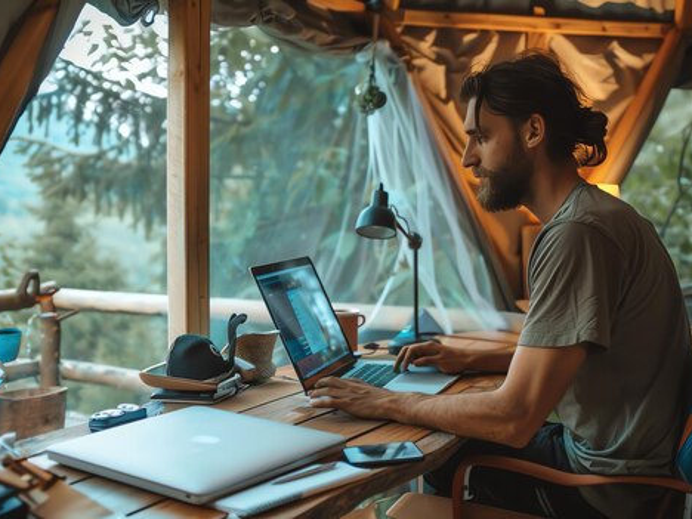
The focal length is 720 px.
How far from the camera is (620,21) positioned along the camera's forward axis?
3.32 metres

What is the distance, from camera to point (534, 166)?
1767 mm

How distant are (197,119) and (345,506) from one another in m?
1.41

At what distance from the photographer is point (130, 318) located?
23.0 ft

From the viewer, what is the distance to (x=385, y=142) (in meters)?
3.35

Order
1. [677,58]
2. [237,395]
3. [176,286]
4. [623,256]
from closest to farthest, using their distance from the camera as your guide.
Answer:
[623,256] < [237,395] < [176,286] < [677,58]

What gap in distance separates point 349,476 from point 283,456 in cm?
13

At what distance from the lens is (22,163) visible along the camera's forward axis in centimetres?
606

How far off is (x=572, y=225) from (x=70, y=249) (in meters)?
6.18

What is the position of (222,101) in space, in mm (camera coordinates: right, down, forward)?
(-784, -1007, 4624)

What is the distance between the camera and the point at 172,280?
229 cm

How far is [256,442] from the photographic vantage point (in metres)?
1.35

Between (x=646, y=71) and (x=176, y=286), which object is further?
(x=646, y=71)

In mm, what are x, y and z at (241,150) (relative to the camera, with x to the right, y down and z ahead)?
(-658, -692, 4591)

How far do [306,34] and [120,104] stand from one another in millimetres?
2589

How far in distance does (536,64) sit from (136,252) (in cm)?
557

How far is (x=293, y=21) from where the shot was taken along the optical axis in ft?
9.15

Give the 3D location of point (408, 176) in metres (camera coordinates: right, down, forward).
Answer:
(0.29, -0.38, 3.33)

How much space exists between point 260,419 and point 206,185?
998mm

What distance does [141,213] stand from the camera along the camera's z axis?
6317 mm

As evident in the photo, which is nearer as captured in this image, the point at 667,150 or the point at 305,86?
the point at 305,86

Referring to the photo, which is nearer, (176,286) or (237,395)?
(237,395)

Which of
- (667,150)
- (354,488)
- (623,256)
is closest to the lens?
(354,488)
